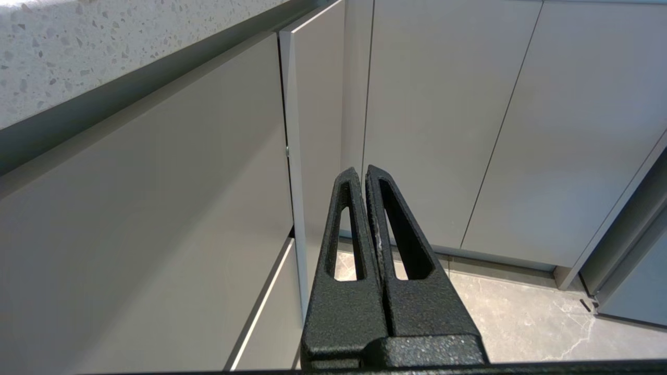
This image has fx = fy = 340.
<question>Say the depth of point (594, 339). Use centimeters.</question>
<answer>around 91.0 centimeters</answer>
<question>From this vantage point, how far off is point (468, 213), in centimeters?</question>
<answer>around 95.1 centimeters</answer>
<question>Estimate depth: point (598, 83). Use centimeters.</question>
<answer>around 68.1 centimeters</answer>
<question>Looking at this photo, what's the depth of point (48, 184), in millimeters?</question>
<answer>around 168 millimeters</answer>
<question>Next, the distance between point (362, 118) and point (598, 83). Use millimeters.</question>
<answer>around 499 millimeters</answer>
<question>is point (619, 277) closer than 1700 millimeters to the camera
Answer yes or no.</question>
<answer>yes</answer>
